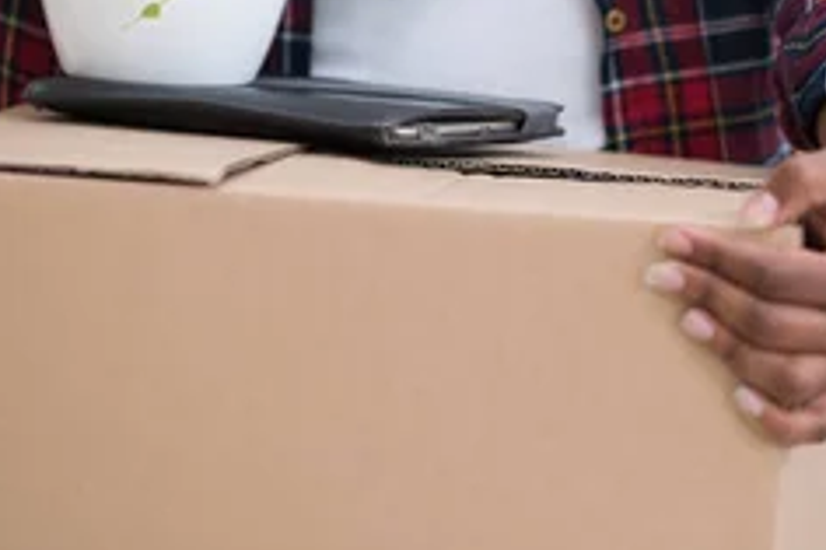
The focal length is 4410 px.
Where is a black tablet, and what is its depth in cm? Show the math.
Pixel: (309, 113)
Edges: (29, 99), (554, 127)
Size in pixels = √((554 − 29)² + (127 − 99)²) = 526 px
Real size ≈ 22.7 cm
Distance = focal length × real size ÷ size in pixels = 4410 × 22.7 ÷ 526 = 190.3 cm
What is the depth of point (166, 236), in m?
1.824
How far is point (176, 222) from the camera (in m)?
1.823
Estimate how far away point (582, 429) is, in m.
1.806
